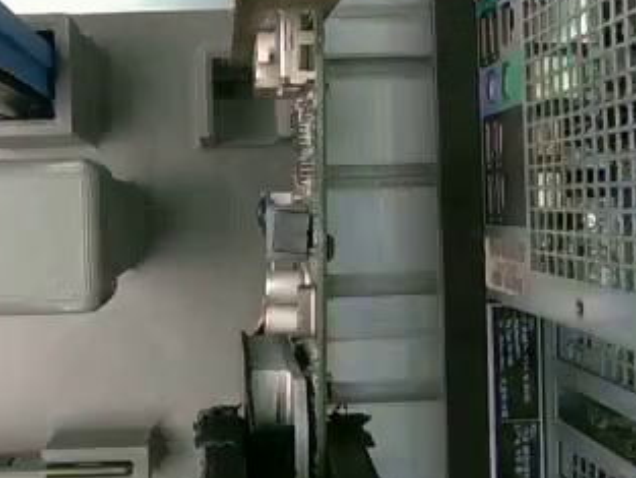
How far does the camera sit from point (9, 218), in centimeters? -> 14.3
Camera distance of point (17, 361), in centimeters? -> 28.0
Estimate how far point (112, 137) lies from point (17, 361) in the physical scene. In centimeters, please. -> 8.7
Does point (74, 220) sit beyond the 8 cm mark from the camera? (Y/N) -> Y
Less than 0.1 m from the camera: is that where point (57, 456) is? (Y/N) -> N
